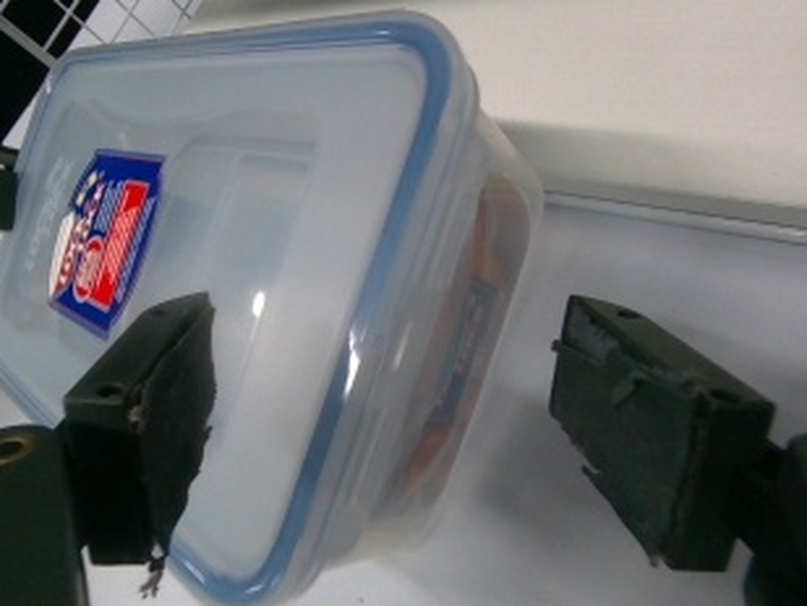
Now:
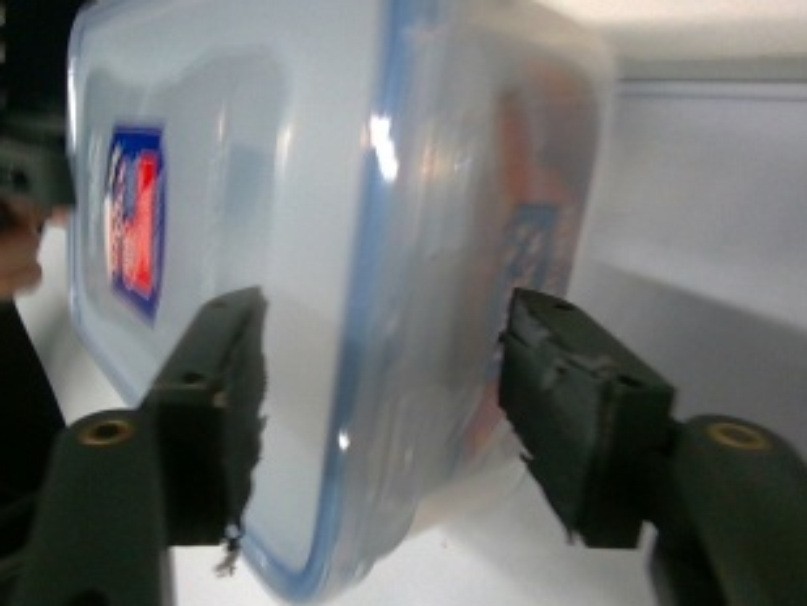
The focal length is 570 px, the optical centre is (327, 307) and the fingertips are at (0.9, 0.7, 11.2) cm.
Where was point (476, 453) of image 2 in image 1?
[405, 493]
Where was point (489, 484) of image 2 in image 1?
[406, 530]
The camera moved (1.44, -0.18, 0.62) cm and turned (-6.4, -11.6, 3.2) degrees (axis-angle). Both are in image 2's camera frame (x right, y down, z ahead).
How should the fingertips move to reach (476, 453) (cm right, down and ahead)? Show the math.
Same point in image 1: (405, 493)
Lens distortion: small
Corrected for the turn = (405, 493) rotated by (6.4, 11.6, -3.2) degrees = (532, 424)
Parallax in x = 532 − 476 = 56 px
Pixels from centre = 532 − 327 = 205 px
Depth = (focal length × move right − pixels from centre × move ahead) ÷ parallax = (570 × 1.44 − 205 × 0.62) ÷ 56 = (820.8 − 127.1) ÷ 56 = 693.7 ÷ 56 = 12.4 cm
Right of the camera = (x − centre x) × depth ÷ focal length = (476 − 327) × 12.4 ÷ 570 = 3.2 cm
Down from the camera = (y − centre y) × depth ÷ focal length = (453 − 307) × 12.4 ÷ 570 = 3.2 cm
From the fingertips = (right, down, depth) − fingertips = (3.2, 3.2, 12.4) − (0.9, 0.7, 11.2) = (2.3, 2.5, 1.2) cm
Between the fingers? no
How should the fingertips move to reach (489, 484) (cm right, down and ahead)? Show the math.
Same point in image 1: (406, 530)
Lens distortion: small
Corrected for the turn = (406, 530) rotated by (6.4, 11.6, -3.2) degrees = (535, 461)
Parallax in x = 535 − 489 = 46 px
Pixels from centre = 535 − 327 = 208 px
Depth = (focal length × move right − pixels from centre × move ahead) ÷ parallax = (570 × 1.44 − 208 × 0.62) ÷ 46 = (820.8 − 128.96) ÷ 46 = 691.84 ÷ 46 = 15.0 cm
Right of the camera = (x − centre x) × depth ÷ focal length = (489 − 327) × 15.0 ÷ 570 = 4.3 cm
Down from the camera = (y − centre y) × depth ÷ focal length = (484 − 307) × 15.0 ÷ 570 = 4.7 cm
From the fingertips = (right, down, depth) − fingertips = (4.3, 4.7, 15.0) − (0.9, 0.7, 11.2) = (3.4, 4.0, 3.8) cm
Between the fingers? no
